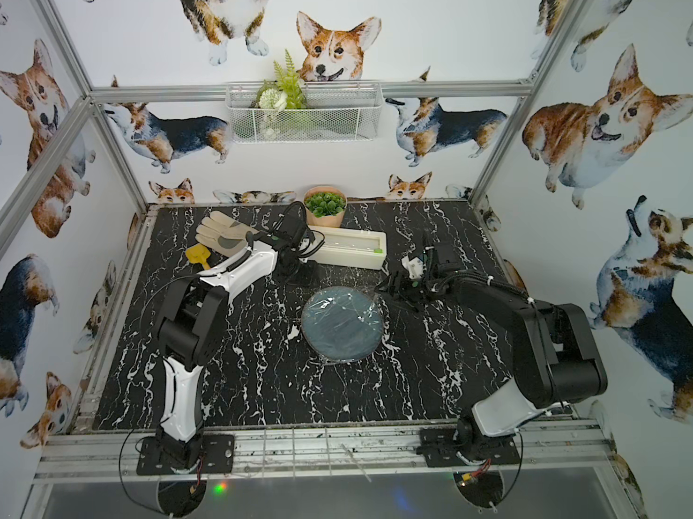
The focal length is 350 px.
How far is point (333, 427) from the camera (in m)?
0.808
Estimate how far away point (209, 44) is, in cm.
86.7
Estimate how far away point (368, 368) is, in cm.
87.4
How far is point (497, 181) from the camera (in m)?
1.169
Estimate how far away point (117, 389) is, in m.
0.847
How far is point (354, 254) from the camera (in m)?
1.018
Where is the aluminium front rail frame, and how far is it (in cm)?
(553, 450), 76.7 cm
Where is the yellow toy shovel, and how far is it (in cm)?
(197, 253), 108.9 cm
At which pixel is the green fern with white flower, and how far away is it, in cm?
(284, 91), 83.4 cm
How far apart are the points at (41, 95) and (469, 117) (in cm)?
110.5
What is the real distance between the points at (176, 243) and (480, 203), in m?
1.065
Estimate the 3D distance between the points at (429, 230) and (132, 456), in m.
1.022
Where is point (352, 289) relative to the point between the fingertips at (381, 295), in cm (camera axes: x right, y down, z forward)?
-7.1, -0.9, 4.5
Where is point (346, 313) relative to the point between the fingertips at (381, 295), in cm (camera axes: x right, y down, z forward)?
-9.1, 5.2, 1.8
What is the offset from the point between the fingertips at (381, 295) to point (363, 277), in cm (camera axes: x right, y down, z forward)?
-2.5, -3.4, 11.0
